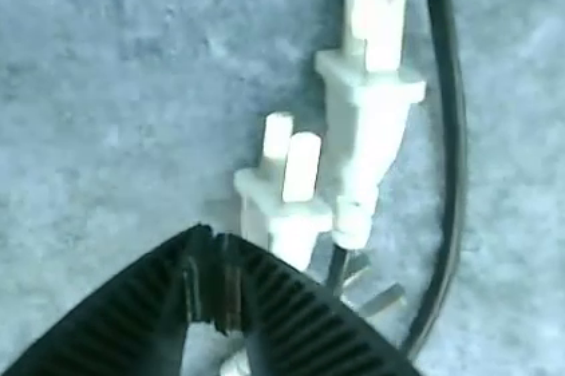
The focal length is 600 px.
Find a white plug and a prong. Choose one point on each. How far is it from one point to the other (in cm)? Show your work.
White plug: at (283, 217), depth ≈ 13.2 cm
Prong: at (304, 150), depth ≈ 13.2 cm
Offset across the image ≈ 1.5 cm
Depth offset = 13.2 - 13.2 = 0.0 cm
Distance = √(offset across the image² + depth offset²) = √(1.5² + 0.0²) = 1.5 cm
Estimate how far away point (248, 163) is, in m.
0.141
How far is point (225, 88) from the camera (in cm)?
13.2
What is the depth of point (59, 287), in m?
0.162
